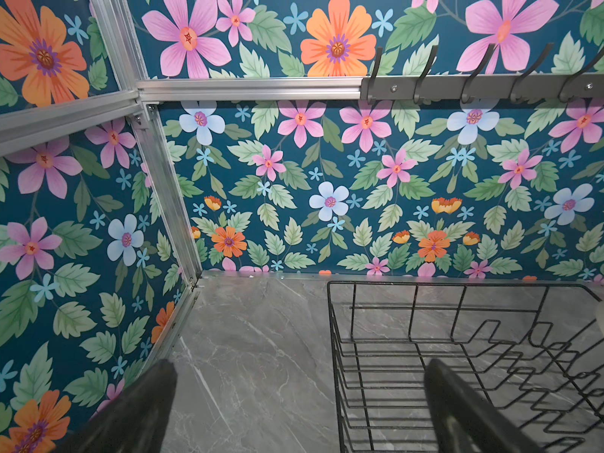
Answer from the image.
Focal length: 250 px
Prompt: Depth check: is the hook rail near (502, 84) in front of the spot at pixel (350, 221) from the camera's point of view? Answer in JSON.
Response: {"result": true}

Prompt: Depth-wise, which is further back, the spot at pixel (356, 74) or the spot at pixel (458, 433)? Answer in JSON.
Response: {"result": "spot at pixel (356, 74)"}

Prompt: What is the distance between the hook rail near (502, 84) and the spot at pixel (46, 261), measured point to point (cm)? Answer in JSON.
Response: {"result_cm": 70.1}

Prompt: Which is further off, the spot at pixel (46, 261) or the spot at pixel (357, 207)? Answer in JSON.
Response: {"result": "spot at pixel (357, 207)"}

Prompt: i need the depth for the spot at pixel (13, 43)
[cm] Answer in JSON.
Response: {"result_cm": 28.3}

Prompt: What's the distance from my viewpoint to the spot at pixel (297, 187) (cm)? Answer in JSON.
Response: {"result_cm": 54.3}

